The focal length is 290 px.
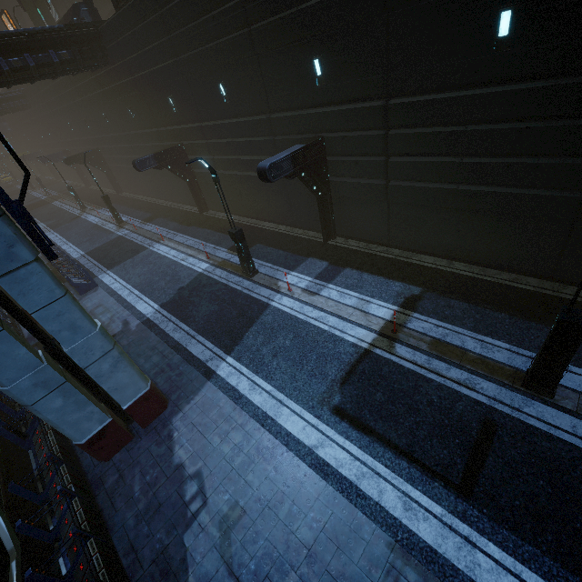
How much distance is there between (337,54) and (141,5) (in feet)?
40.2

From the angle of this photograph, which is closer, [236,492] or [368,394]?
[236,492]

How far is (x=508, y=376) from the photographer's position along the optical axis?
25.4 ft

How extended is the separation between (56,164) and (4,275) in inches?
2280

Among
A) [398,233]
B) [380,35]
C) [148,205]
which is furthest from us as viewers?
[148,205]

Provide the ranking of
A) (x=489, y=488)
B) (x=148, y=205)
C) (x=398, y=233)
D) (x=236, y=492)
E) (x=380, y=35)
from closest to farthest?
(x=489, y=488)
(x=236, y=492)
(x=380, y=35)
(x=398, y=233)
(x=148, y=205)

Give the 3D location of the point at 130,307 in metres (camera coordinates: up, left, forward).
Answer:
(-0.83, 7.89, 14.30)

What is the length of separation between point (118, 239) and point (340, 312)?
19245 millimetres

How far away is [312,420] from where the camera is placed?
795cm

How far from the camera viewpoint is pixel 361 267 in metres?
12.9

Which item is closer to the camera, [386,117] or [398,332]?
[398,332]

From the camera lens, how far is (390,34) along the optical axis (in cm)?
912

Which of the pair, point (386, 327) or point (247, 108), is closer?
point (386, 327)

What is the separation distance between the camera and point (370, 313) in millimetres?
10672

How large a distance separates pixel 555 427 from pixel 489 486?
2191 mm

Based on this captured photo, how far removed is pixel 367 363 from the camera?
29.5 ft

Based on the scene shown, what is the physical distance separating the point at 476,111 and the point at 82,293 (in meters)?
19.7

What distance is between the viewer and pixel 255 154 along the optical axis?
1596cm

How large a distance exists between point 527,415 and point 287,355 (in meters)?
6.53

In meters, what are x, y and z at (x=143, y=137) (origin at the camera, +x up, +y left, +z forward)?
(12.23, 11.80, 23.23)

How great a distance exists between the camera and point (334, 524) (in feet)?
20.0

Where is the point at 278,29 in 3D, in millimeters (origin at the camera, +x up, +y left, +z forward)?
(10002, 470, 11133)

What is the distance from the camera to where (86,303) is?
51.0 feet
